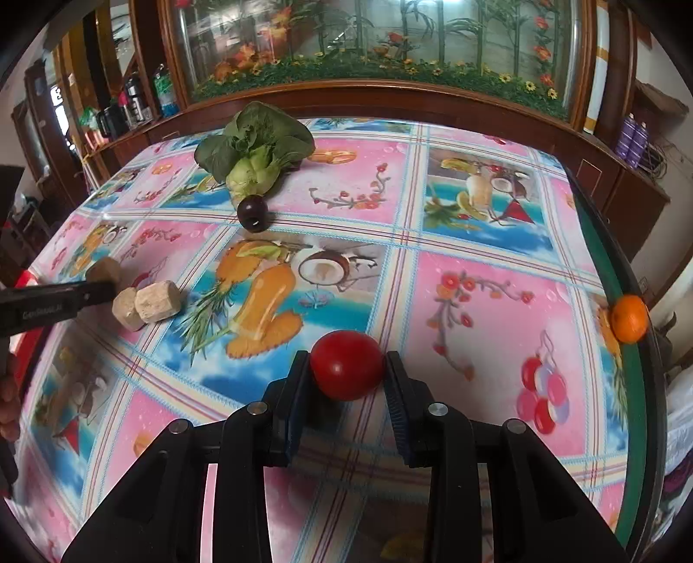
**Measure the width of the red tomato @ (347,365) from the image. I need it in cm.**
2.9

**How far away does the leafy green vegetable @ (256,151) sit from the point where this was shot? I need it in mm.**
206

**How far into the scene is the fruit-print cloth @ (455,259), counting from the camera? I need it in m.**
0.169

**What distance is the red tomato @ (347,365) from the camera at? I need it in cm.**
9.8

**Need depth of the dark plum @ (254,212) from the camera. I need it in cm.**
18.3

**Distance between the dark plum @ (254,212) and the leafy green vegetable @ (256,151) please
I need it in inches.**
2.8

